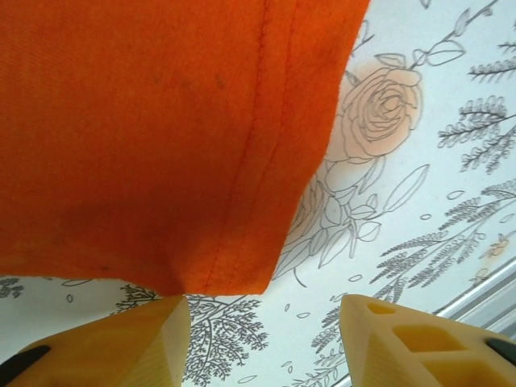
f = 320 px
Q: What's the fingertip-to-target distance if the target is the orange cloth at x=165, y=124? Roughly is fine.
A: Approximately 2 inches
